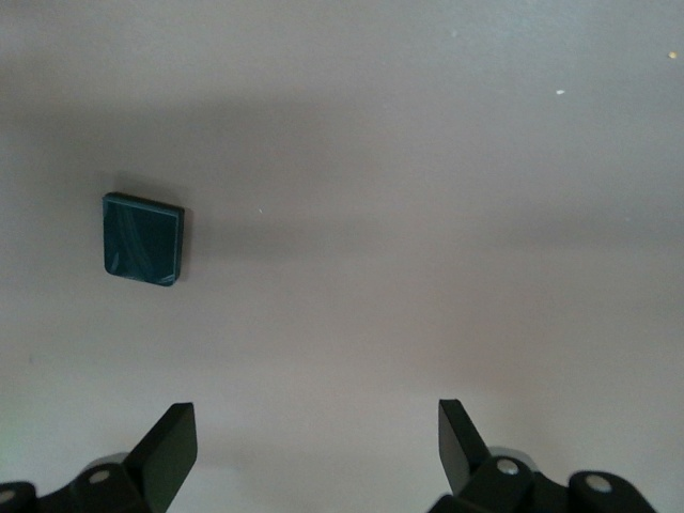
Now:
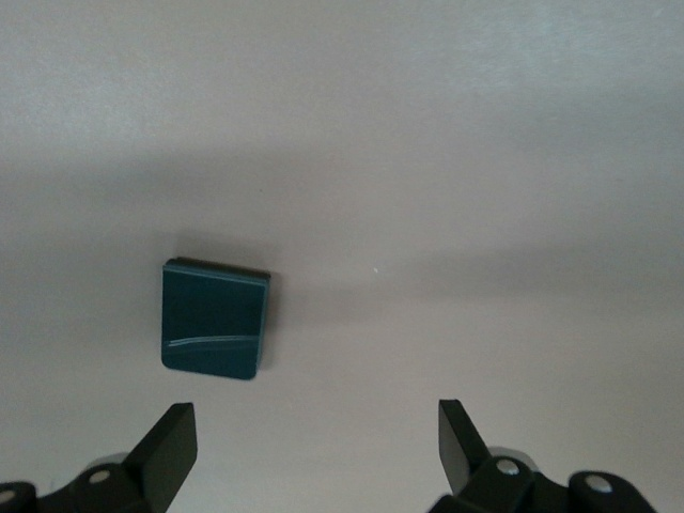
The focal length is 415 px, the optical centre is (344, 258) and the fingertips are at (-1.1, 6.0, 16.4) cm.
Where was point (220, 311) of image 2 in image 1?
[145, 234]
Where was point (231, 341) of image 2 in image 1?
[155, 257]
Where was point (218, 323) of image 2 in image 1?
[144, 243]
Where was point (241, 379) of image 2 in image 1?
[163, 286]
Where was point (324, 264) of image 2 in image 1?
[223, 204]
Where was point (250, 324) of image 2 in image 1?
[168, 245]
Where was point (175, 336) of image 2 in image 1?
[114, 250]
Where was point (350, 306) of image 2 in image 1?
[243, 237]
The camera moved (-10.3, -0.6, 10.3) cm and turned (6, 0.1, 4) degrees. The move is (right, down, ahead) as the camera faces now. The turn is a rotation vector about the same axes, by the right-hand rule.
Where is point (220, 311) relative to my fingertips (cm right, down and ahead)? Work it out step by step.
Match in image 1: (145, 234)
Lens distortion: small
With the camera's turn undone = (145, 234) rotated by (-6, -0.1, -4) degrees = (144, 291)
Disparity in x = 144 - 220 = -76 px
Pixels from centre = 144 - 344 = -200 px
Depth = (focal length * move right - pixels from centre * move ahead) / disparity = (415 * (-10.3) - (-200) * 10.3) / (-76) = (-4274.5 - (-2060)) / (-76) = -2214.5 / (-76) = 29.1 cm
Right of the camera = (x - centre x) * depth / focal length = (220 - 344) * 29.1 / 415 = -8.7 cm
Down from the camera = (y - centre y) * depth / focal length = (311 - 258) * 29.1 / 415 = 3.7 cm
From the fingertips = (right, down, depth) - fingertips = (-8.7, 3.7, 29.1) - (-1.1, 6.0, 16.4) = (-7.6, -2.3, 12.7) cm
If I closed now, would that point be between the fingertips? no
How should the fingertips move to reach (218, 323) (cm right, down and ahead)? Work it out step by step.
Match in image 1: (144, 243)
Lens distortion: small
With the camera's turn undone = (144, 243) rotated by (-6, -0.1, -4) degrees = (143, 301)
Disparity in x = 143 - 218 = -75 px
Pixels from centre = 143 - 344 = -201 px
Depth = (focal length * move right - pixels from centre * move ahead) / disparity = (415 * (-10.3) - (-201) * 10.3) / (-75) = (-4274.5 - (-2070.3)) / (-75) = -2204.2 / (-75) = 29.4 cm
Right of the camera = (x - centre x) * depth / focal length = (218 - 344) * 29.4 / 415 = -8.9 cm
Down from the camera = (y - centre y) * depth / focal length = (323 - 258) * 29.4 / 415 = 4.6 cm
From the fingertips = (right, down, depth) - fingertips = (-8.9, 4.6, 29.4) - (-1.1, 6.0, 16.4) = (-7.8, -1.4, 13.0) cm
If I closed now, would that point be between the fingertips? no
